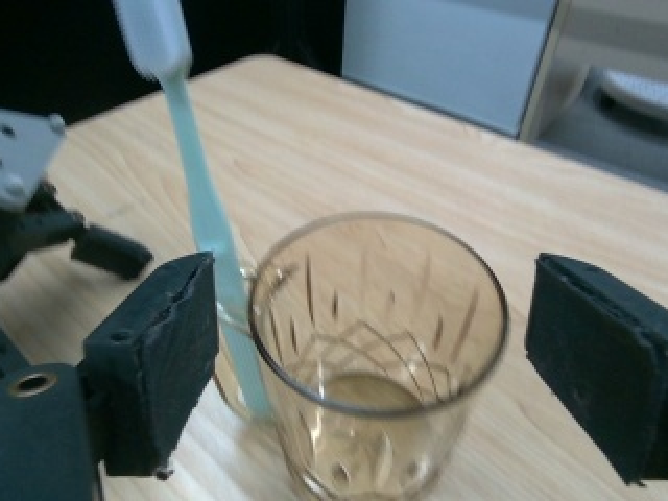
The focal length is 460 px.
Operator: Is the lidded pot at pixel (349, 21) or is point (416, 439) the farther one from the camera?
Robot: not visible
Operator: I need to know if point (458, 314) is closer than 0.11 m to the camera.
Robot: no
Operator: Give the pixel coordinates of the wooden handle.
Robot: no wooden handle in view
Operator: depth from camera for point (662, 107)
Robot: about 1.585 m
